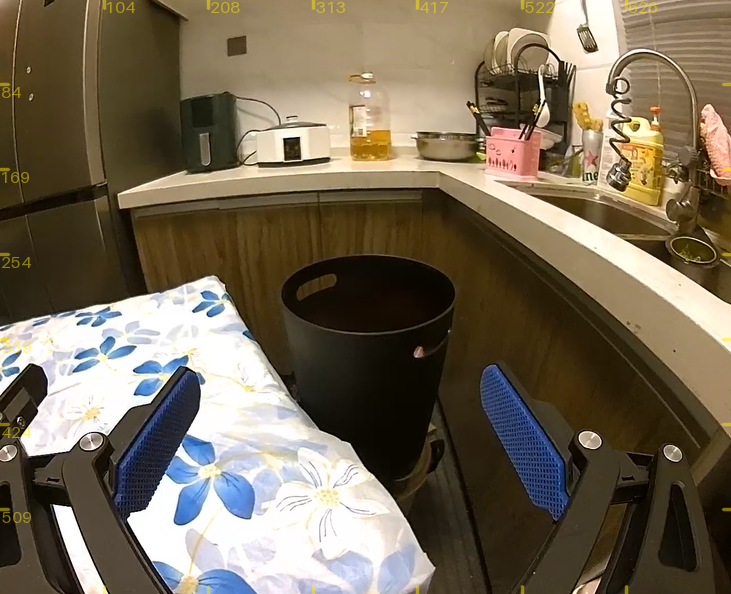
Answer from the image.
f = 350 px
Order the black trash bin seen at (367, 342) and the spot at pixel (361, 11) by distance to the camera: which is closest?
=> the black trash bin seen at (367, 342)
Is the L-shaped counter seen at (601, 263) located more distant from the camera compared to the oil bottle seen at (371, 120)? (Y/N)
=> N
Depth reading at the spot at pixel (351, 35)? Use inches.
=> 45.6 in
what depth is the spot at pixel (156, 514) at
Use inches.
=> 8.4 in
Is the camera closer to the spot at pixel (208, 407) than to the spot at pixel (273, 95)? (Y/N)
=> Y
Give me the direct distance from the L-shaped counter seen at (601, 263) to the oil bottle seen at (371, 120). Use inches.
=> 41.9 in
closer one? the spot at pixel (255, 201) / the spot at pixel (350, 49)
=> the spot at pixel (255, 201)
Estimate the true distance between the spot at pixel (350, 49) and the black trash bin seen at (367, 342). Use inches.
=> 53.9 in
